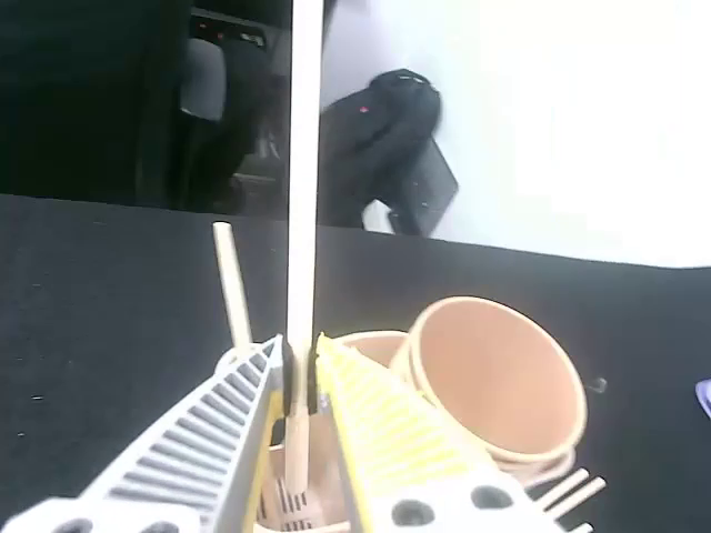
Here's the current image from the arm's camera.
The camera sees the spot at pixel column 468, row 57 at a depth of 904 millimeters.
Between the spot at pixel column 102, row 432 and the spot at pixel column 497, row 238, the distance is 714 millimeters.
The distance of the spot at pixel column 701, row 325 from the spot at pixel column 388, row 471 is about 670 millimeters.
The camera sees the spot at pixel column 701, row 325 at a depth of 604 millimeters.
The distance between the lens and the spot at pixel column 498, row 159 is 864 millimeters.
